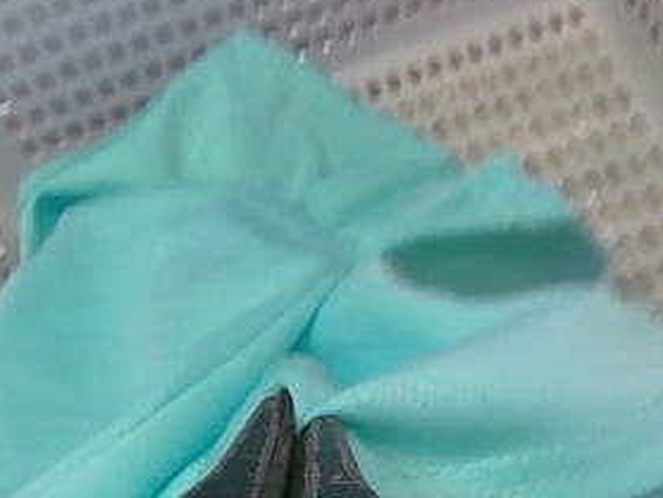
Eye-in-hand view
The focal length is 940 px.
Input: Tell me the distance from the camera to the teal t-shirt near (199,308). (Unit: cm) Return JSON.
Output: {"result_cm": 26.1}
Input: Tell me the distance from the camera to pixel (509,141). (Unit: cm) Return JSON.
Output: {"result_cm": 39.5}
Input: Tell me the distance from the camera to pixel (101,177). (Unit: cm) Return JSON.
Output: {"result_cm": 35.7}
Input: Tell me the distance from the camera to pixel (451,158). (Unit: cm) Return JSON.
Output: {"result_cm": 36.7}
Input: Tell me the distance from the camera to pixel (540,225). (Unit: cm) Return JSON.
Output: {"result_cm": 27.6}
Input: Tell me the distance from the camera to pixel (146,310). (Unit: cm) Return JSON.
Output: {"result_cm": 27.1}
